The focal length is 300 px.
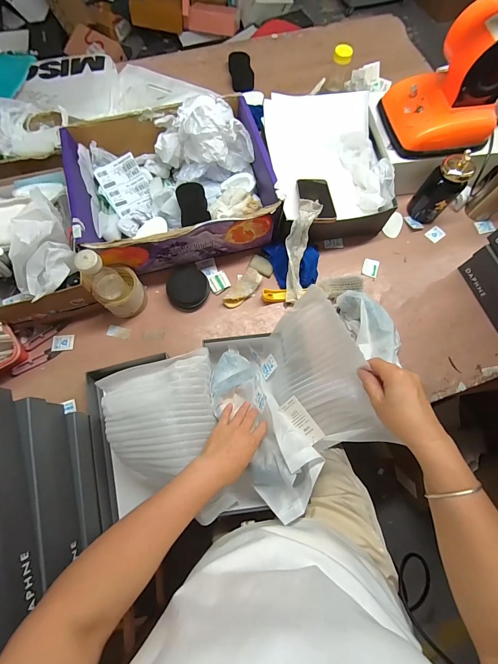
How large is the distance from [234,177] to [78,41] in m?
1.965

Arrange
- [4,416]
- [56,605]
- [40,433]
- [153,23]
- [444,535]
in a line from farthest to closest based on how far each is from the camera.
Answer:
[153,23] > [40,433] > [4,416] > [444,535] > [56,605]

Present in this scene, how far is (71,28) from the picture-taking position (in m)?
1.854

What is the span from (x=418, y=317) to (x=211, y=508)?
58.6cm

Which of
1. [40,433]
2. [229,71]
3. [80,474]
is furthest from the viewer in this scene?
[229,71]

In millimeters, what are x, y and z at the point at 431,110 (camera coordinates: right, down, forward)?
(383, -465, 636)

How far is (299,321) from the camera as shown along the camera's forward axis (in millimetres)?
512

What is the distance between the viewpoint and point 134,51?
6.384 ft

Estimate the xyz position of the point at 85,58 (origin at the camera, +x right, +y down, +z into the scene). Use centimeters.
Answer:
(-45.9, -77.0, 85.5)

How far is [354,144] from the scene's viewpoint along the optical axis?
0.713 m

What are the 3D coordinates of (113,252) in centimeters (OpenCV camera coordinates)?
(-26.9, -15.8, 60.3)

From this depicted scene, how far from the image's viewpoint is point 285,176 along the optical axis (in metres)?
0.716

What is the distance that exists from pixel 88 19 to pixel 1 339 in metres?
2.257

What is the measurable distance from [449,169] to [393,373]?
0.536m

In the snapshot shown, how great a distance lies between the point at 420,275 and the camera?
28.69 inches

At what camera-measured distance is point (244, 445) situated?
0.468 meters

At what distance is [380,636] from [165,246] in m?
0.628

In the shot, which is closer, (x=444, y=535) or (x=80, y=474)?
(x=444, y=535)

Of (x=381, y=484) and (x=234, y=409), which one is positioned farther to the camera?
(x=381, y=484)

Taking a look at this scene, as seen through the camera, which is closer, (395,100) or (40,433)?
(40,433)

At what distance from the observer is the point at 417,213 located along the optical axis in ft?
2.498

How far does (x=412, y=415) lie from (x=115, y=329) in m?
0.582

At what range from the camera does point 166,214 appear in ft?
2.251
